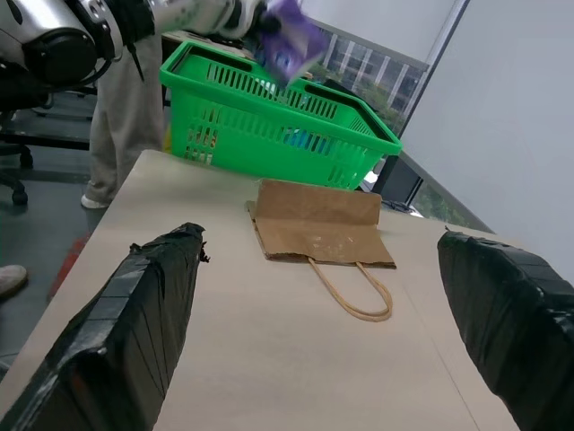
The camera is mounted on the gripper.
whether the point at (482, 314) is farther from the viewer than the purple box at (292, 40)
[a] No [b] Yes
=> [a] No
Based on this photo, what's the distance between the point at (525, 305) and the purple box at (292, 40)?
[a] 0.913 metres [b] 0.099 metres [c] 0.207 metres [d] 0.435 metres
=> [d] 0.435 metres
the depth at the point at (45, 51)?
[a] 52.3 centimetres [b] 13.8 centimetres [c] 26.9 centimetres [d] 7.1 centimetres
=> [c] 26.9 centimetres
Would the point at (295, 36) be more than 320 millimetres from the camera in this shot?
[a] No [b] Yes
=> [b] Yes
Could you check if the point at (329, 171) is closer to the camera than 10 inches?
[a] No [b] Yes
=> [a] No
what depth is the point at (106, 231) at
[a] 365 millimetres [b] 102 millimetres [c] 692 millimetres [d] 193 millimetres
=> [a] 365 millimetres
